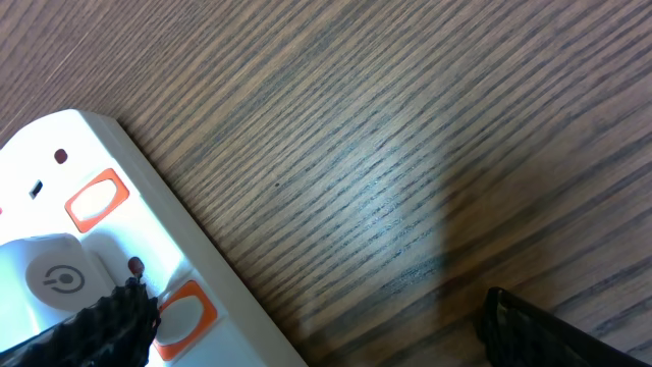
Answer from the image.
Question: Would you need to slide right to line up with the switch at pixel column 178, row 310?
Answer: No.

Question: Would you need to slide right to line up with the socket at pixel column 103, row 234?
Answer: No.

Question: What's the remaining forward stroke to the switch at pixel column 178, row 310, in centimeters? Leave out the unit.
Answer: 0.7

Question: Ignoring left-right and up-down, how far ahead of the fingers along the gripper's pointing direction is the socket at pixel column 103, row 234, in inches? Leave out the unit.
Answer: 1.0

